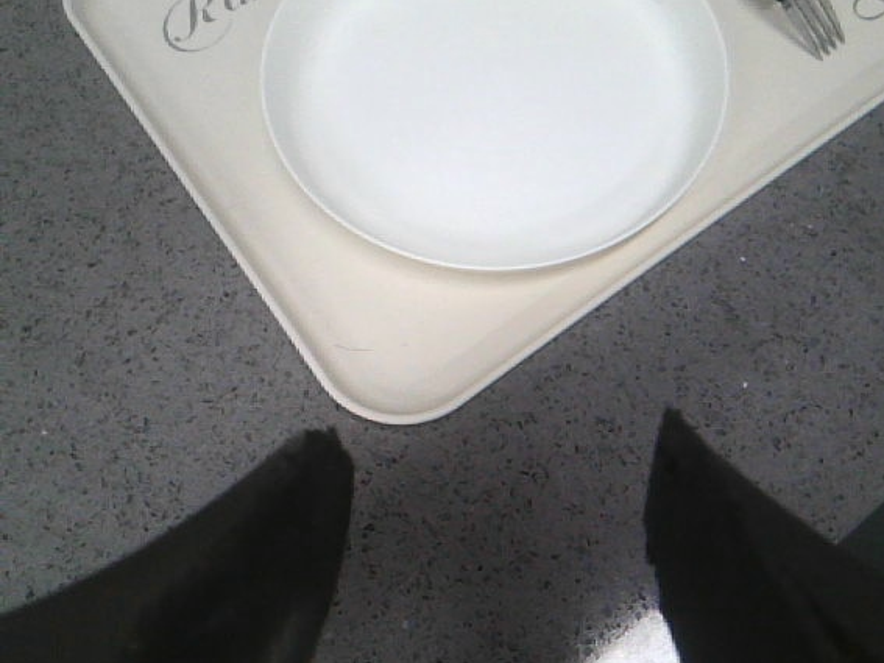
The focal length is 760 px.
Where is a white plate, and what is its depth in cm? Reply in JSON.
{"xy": [496, 120], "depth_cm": 31.6}
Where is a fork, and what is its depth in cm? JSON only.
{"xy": [816, 14], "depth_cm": 33.9}
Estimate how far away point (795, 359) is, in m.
0.279
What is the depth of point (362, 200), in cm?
29.9
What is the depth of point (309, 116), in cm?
31.3
